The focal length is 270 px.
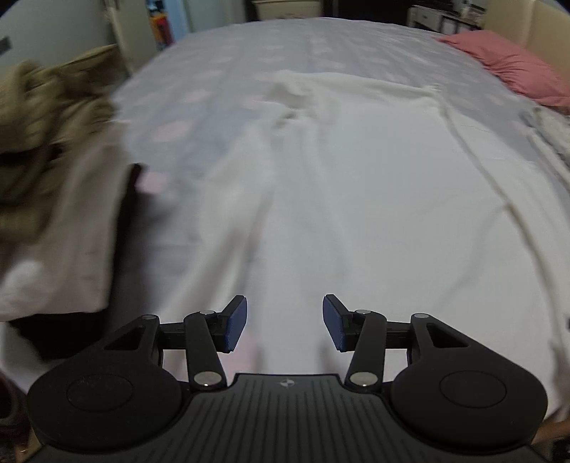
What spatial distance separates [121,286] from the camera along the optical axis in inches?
10.60

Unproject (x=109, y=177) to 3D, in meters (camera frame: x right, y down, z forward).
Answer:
(-0.193, -0.064, 0.234)

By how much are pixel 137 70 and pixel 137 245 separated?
83.21 inches

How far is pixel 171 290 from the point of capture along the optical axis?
0.264 m

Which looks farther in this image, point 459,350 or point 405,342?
point 405,342

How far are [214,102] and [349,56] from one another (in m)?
0.458

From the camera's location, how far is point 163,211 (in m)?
0.328

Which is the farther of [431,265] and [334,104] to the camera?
[334,104]

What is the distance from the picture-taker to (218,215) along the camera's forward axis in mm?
316

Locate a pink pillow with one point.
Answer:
(513, 64)

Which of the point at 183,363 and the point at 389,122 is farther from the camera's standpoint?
the point at 389,122

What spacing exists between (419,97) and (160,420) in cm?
61.6

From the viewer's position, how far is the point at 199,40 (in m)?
0.974

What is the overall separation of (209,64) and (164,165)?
521 mm

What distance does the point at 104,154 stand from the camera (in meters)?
0.222

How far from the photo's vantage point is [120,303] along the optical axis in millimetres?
258

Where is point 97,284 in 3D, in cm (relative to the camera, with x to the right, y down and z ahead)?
(-18.6, 4.6, 20.7)

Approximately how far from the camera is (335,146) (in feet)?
1.241
